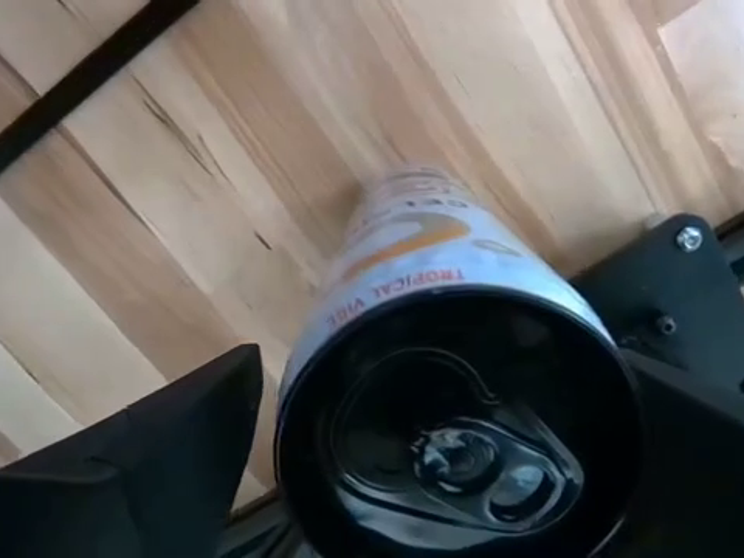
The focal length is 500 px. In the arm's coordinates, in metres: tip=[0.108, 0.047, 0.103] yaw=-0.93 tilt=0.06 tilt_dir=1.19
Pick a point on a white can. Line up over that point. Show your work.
White can: at (451, 357)
Going straight down, the gripper lands at: (445, 364)
Gap right in the image ≈ -0.002 m
Gap up in the image ≈ 0.019 m
Image right, in the arm's axes = (cos(yaw), sin(yaw)) = (cos(-0.93), sin(-0.93)) = (0.598, -0.802)
Image up, in the arm's axes = (-sin(yaw), cos(yaw)) = (0.802, 0.598)
Move = gap right × image right + gap up × image up = -0.002 × (0.598, -0.802) + 0.019 × (0.802, 0.598) = (0.014, 0.013) m
Goal = tip + move = (0.108, 0.047) + (0.014, 0.013) = (0.122, 0.060) m
Distance to move = √(0.014² + 0.013²) = 0.019 m
Lined up before the move (within 0.02 m)? 0.019 < 0.02, so yes
